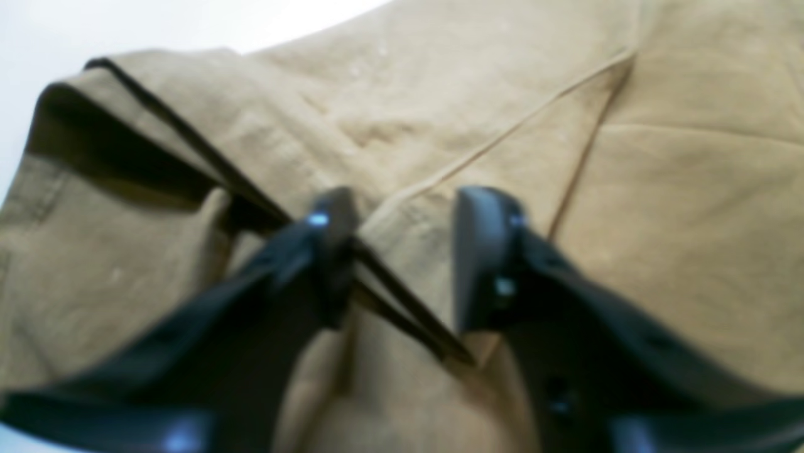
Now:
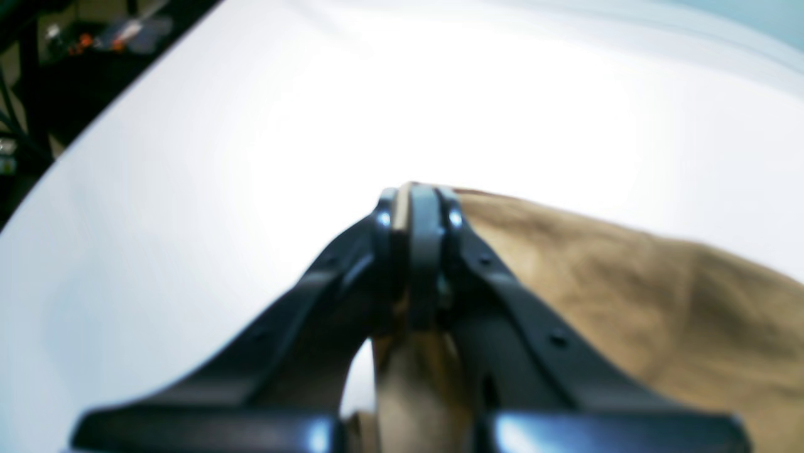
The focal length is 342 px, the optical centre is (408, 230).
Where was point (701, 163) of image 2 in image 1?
out of view
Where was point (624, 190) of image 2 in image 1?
out of view
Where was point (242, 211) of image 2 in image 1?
out of view
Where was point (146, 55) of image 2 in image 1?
out of view
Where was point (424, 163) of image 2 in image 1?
out of view
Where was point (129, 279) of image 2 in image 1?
out of view
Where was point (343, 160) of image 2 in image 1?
out of view
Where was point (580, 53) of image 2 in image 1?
out of view
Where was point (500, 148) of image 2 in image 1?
out of view
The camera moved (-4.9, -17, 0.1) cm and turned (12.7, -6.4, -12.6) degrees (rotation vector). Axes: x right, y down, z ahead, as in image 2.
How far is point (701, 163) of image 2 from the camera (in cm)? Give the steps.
Match in image 1: out of view, so can't triangulate
Depth ≈ 28.1 cm
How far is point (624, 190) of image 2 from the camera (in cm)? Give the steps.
Match in image 1: out of view, so can't triangulate
Depth ≈ 26.5 cm
